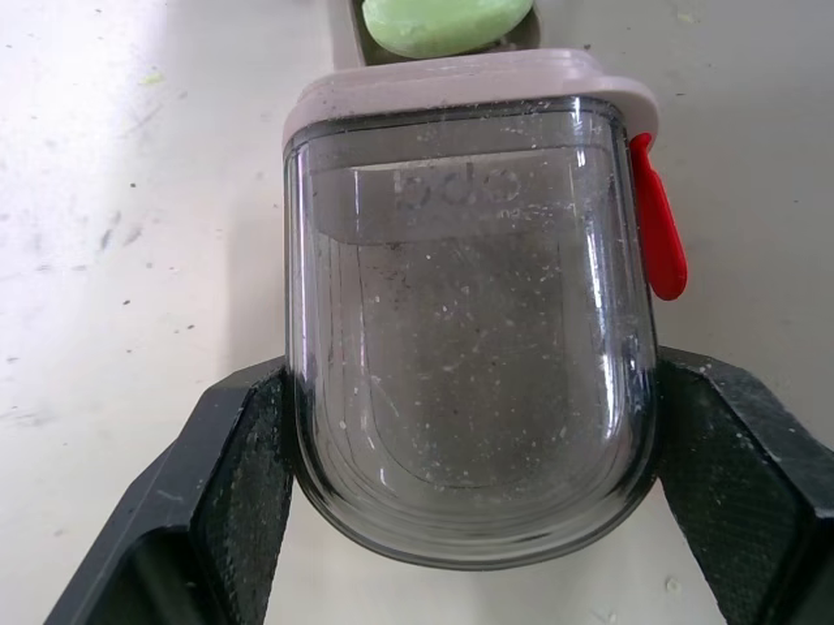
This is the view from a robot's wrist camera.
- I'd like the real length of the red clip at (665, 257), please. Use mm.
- 32 millimeters
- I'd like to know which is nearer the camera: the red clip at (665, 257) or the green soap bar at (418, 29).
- the red clip
